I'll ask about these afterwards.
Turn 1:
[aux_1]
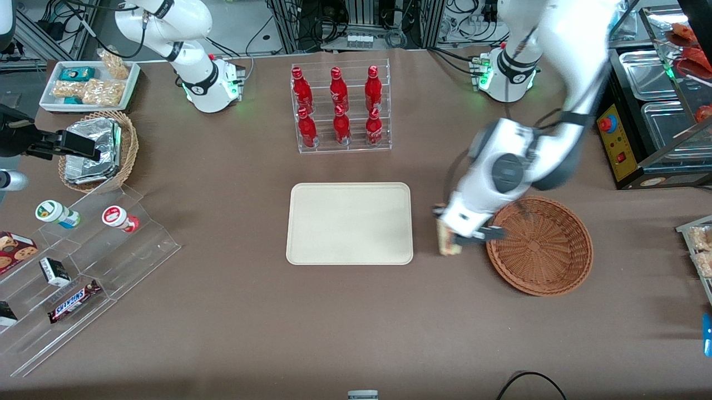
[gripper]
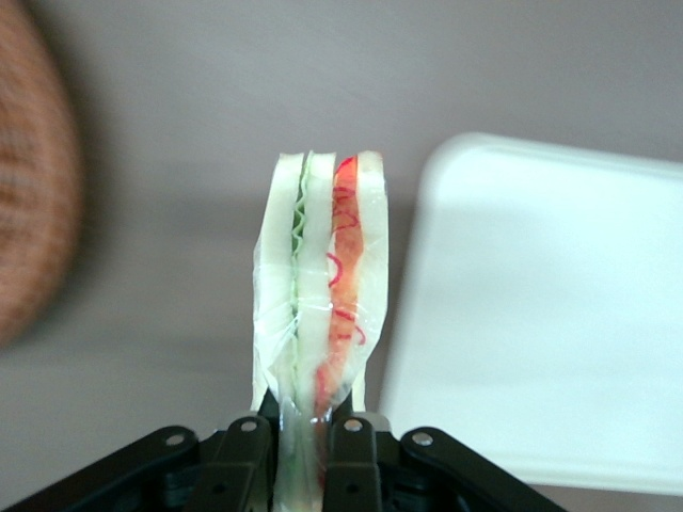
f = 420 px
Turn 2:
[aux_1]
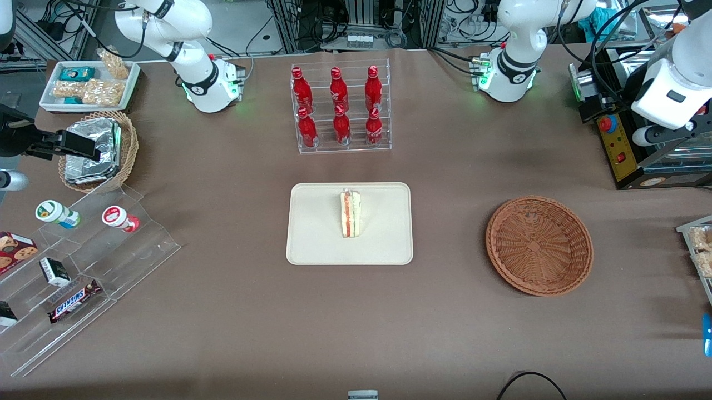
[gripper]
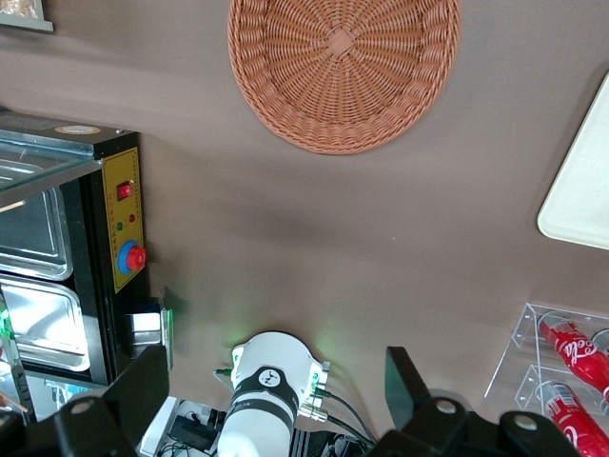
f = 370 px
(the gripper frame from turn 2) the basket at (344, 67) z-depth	0.518 m
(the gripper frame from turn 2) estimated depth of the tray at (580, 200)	0.560 m
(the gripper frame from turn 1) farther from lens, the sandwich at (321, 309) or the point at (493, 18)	The point at (493, 18)
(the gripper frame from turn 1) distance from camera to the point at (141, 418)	0.323 m
